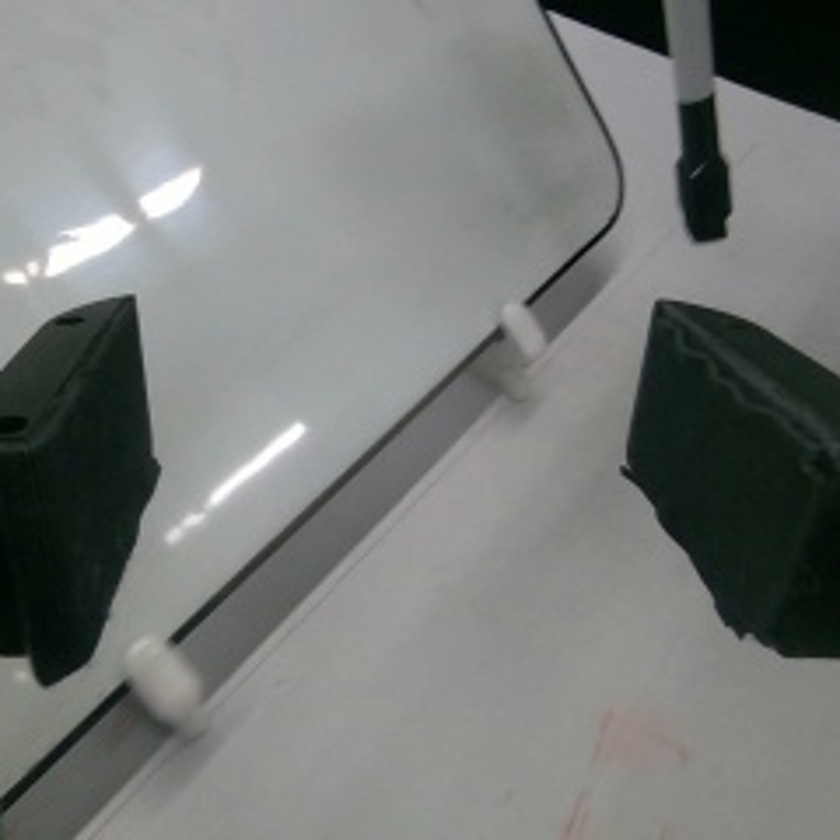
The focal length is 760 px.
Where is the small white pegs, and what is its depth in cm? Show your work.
Location: (162, 680)
Endpoints: (143, 705), (190, 668)
Size in pixels = sqrt((190 - 143)^2 + (705 - 668)^2) = 60 px
Physical size ≈ 1.4 cm
Distance = focal length * physical size / size in pixels = 760 * 1.4 / 60 = 17.7 cm
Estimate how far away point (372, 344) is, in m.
0.241
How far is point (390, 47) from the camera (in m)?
0.263
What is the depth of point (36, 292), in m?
0.188
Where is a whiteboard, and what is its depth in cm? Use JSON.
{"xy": [40, 194], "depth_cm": 19.1}
